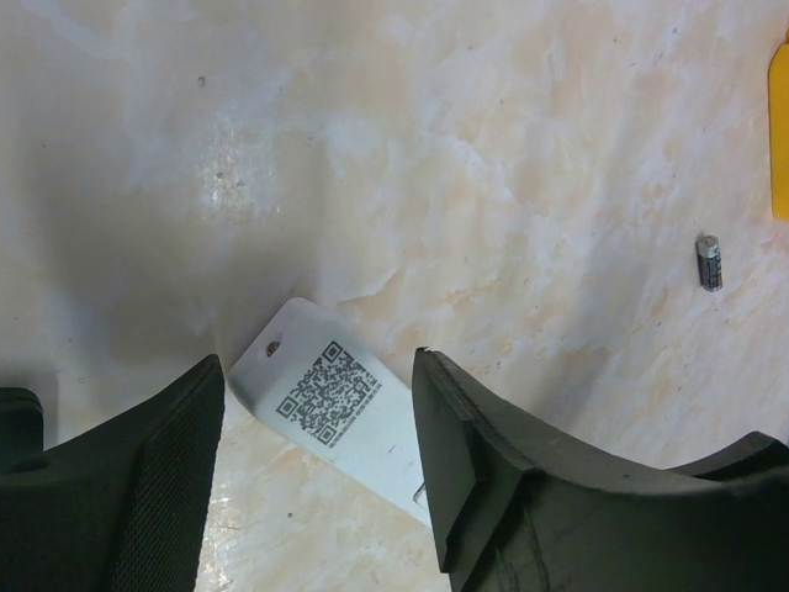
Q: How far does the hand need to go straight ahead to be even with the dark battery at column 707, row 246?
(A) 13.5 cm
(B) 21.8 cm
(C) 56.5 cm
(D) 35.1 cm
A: (A)
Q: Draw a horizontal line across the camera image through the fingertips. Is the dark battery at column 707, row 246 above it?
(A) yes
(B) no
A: (A)
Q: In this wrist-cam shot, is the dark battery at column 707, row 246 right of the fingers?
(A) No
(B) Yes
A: (B)
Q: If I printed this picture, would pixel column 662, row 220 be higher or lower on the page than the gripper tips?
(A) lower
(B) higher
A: (B)
